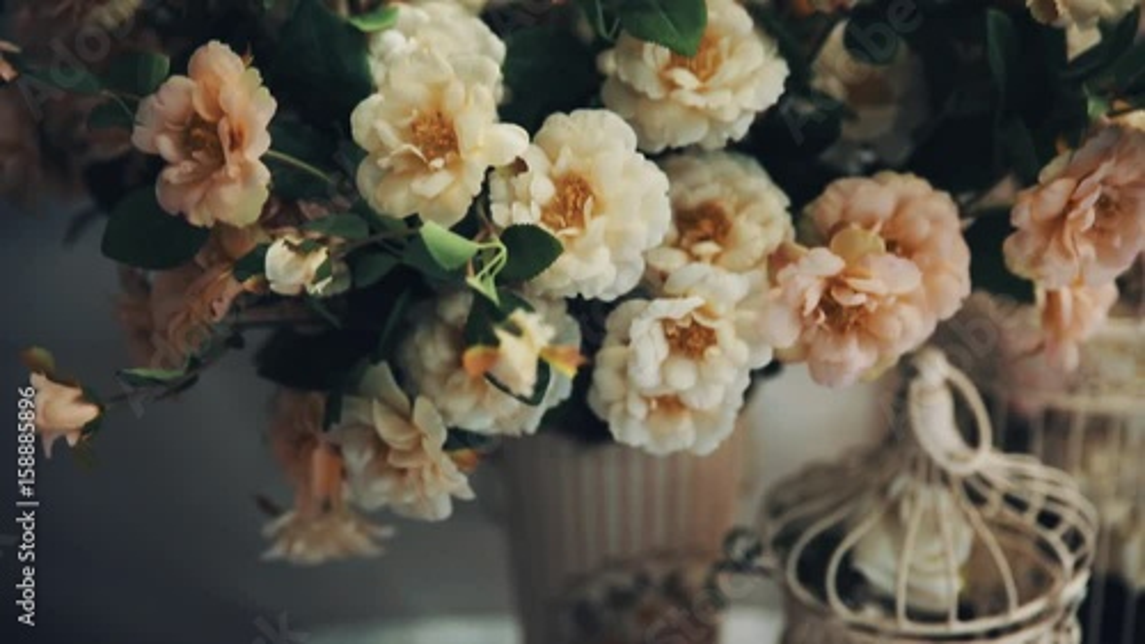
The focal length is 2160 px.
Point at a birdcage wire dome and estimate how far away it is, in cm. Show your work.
Pixel: (940, 532)
Endpoints: (763, 535), (1095, 530)
Size in the image = sqrt((1095 - 763)^2 + (535 - 530)^2) = 332 px
Real size: about 14.8 cm
Distance from the camera = focal length * real size / size in the image = 2160 * 14.8 / 332 = 96.3 cm
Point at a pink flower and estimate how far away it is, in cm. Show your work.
Pixel: (209, 138)
Endpoints: (207, 44), (214, 223)
Size in the image = sqrt((214 - 207)^2 + (223 - 44)^2) = 179 px
Real size: about 6.3 cm
Distance from the camera = focal length * real size / size in the image = 2160 * 6.3 / 179 = 76.0 cm
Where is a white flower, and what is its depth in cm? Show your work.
Pixel: (587, 202)
Endpoints: (557, 115), (617, 296)
Size in the image = sqrt((617 - 557)^2 + (296 - 115)^2) = 191 px
Real size: about 6.8 cm
Distance from the camera = focal length * real size / size in the image = 2160 * 6.8 / 191 = 76.9 cm
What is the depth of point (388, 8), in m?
0.813
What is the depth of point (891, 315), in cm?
79.0
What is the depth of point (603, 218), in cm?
77.0
